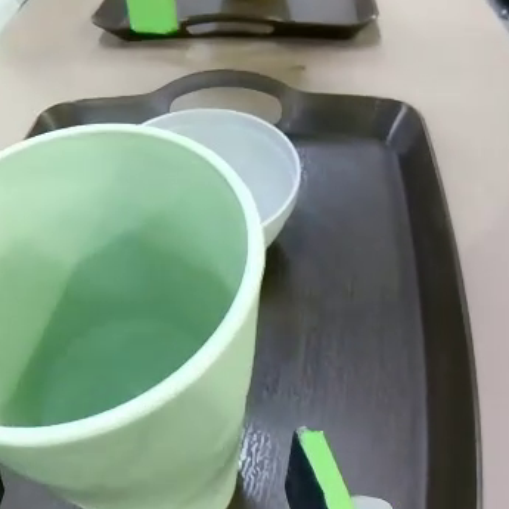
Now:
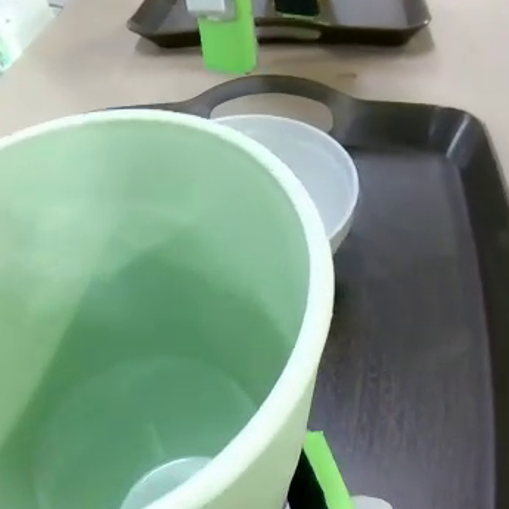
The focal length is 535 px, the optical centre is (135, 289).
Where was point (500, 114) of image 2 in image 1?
[438, 105]
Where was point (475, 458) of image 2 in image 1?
[408, 405]
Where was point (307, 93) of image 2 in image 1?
[258, 86]
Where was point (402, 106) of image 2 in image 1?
[345, 98]
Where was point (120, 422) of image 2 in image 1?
[101, 370]
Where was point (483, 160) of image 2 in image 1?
[419, 146]
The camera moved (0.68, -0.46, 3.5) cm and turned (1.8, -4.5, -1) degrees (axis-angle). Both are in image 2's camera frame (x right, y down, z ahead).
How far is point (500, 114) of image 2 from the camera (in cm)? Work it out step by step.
In image 1: (438, 105)
Lens distortion: too large to triangulate
Depth by eye ≈ 31.6 cm
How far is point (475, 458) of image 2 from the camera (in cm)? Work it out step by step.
In image 1: (408, 405)
Lens distortion: too large to triangulate
Depth by eye ≈ 18.5 cm
